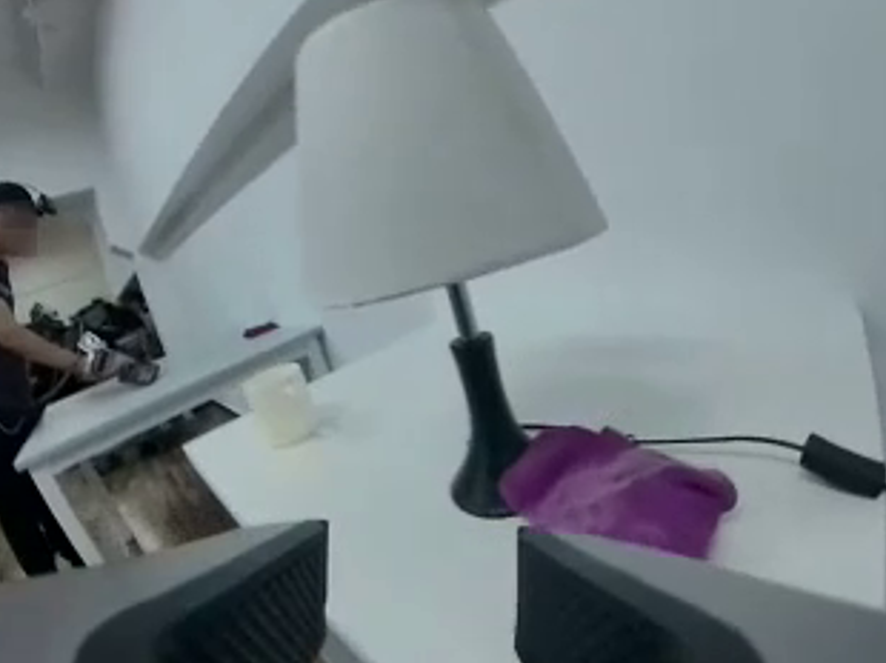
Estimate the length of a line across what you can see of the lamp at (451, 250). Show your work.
True span ≈ 14.8 cm
Edge pixels: (348, 305), (585, 179)
Span in the image = √((585 - 348)² + (305 - 179)²) = 268 px
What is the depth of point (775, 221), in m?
0.440
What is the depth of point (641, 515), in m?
0.204
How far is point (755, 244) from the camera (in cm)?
46.6
